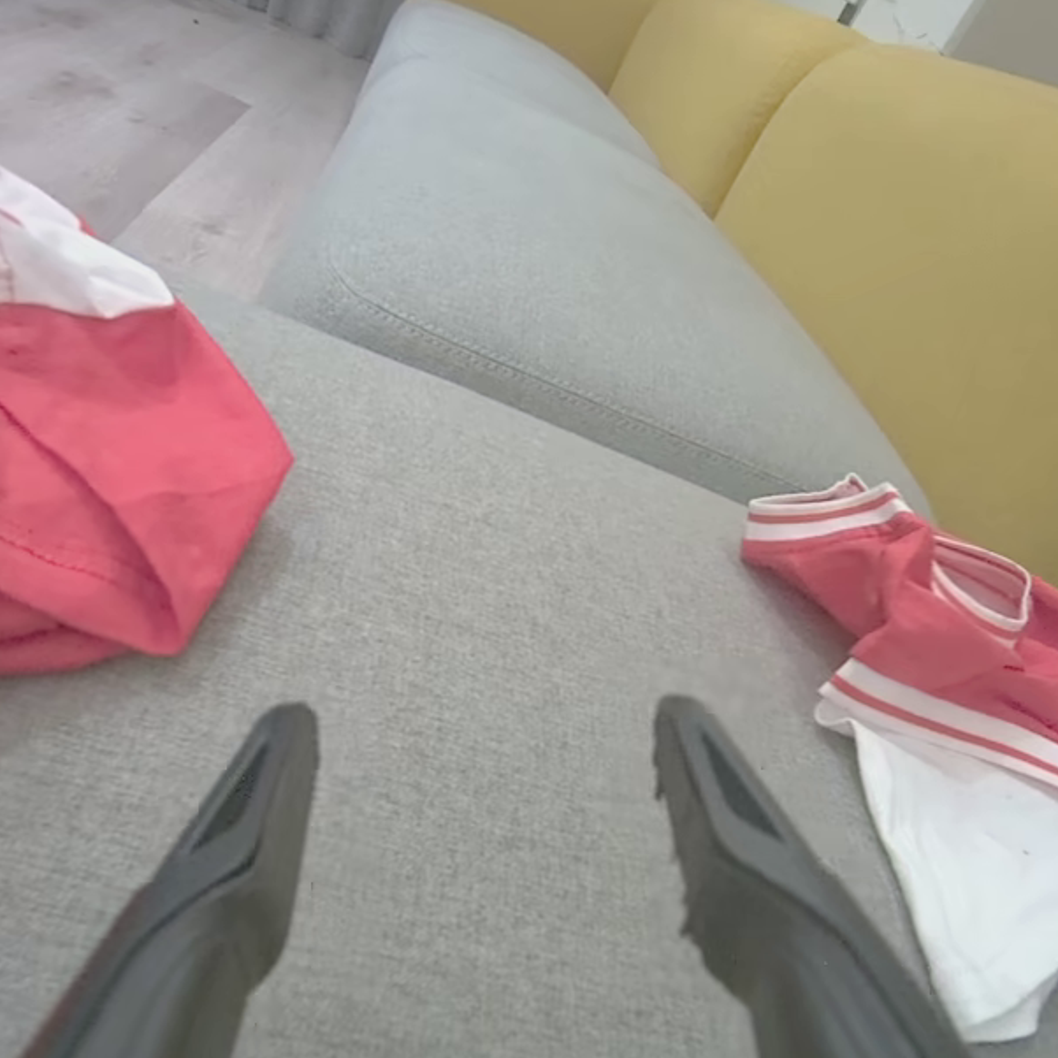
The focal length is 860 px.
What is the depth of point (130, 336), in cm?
22.2
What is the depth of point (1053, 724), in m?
0.307
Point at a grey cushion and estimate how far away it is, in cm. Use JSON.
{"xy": [507, 257], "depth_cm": 61.7}
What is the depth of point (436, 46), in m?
1.520
